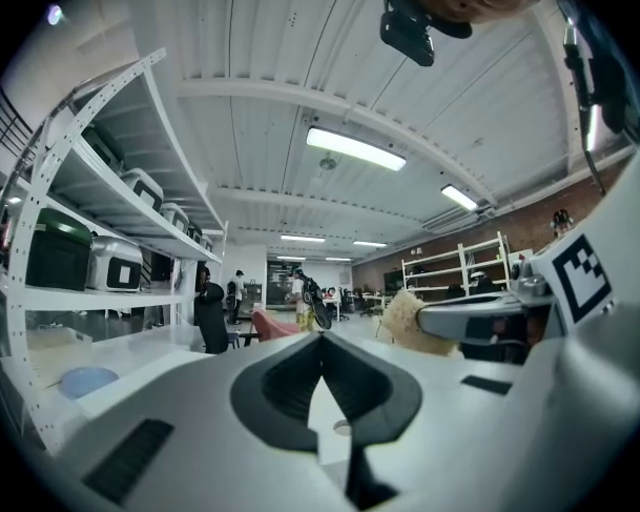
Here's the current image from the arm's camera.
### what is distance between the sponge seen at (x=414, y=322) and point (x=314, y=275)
590 centimeters

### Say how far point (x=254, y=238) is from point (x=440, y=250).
592 centimeters

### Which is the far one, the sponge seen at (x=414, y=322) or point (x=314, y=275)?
Point (x=314, y=275)

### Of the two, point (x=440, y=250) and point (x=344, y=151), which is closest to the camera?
Point (x=344, y=151)

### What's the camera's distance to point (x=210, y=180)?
219 centimeters

